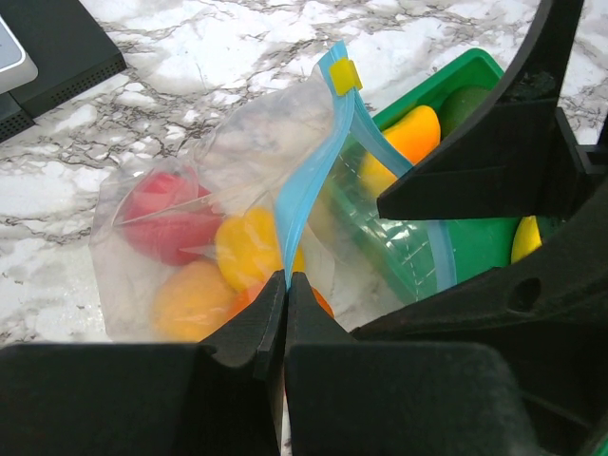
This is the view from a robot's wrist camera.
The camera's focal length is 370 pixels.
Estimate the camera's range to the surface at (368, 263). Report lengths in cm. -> I'd estimate 38.0 centimeters.
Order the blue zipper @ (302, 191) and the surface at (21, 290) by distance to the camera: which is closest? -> The blue zipper @ (302, 191), it seems.
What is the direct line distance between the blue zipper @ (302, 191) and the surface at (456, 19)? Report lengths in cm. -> About 47.7 centimeters apart.
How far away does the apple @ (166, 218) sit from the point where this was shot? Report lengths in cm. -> I'd estimate 31.6 centimeters.
